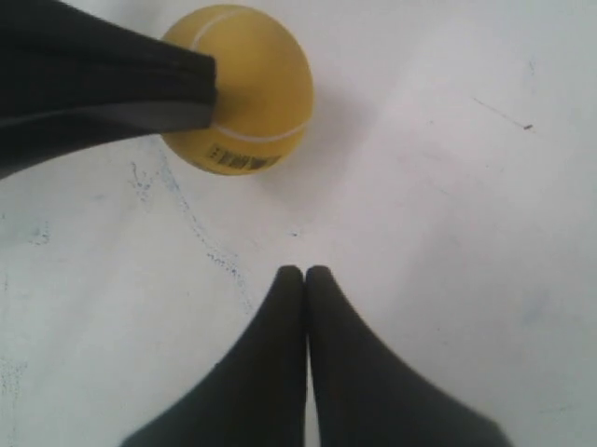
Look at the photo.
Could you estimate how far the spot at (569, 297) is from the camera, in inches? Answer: Depth: 8.0 inches.
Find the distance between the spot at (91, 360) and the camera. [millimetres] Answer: It's about 208 millimetres away.
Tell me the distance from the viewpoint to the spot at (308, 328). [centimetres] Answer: 9.6 centimetres or so.
